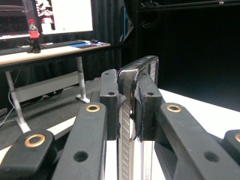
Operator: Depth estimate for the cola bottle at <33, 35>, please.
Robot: Around 117 cm.
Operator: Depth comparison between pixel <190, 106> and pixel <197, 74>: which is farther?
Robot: Pixel <197, 74>.
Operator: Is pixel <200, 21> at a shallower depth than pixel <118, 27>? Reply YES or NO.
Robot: YES.
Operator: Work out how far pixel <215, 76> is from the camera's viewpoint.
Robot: Around 118 cm.
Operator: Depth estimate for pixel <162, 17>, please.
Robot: Around 139 cm.
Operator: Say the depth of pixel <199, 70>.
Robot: Around 126 cm.
